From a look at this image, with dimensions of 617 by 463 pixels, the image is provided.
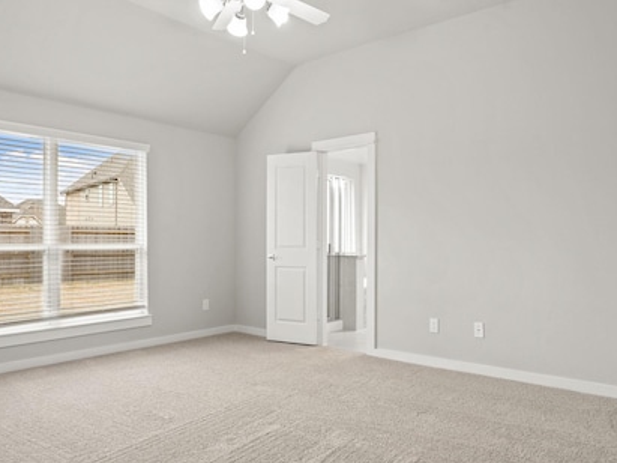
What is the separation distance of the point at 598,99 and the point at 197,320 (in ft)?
15.1

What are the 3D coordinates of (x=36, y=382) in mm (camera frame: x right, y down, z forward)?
(-2118, 1182, 4139)

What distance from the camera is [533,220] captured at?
3860 millimetres

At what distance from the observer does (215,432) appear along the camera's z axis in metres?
3.03

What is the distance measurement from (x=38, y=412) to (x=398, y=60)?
4.00 meters

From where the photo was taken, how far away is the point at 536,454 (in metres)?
2.59

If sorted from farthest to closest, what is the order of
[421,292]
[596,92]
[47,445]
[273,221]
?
[273,221] → [421,292] → [596,92] → [47,445]

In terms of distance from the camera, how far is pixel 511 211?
3.98 m

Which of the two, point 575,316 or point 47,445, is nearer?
point 47,445

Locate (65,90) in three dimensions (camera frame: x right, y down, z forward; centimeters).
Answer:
(-218, -127, 471)

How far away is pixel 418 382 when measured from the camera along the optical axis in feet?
12.9

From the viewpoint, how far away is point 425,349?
451cm

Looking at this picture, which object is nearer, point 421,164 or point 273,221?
point 421,164

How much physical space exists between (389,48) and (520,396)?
3.23 m

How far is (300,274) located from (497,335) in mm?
2205

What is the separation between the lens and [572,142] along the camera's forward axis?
367 cm

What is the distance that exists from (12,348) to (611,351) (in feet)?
15.8

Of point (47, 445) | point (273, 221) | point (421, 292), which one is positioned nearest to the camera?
point (47, 445)

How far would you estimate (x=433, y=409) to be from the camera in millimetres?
3316

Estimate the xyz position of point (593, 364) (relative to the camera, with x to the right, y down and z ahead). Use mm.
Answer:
(2084, 969, 3564)

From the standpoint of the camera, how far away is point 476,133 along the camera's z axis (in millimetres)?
4193

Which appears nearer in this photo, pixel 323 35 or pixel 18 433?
pixel 18 433

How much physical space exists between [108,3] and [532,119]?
11.3 ft
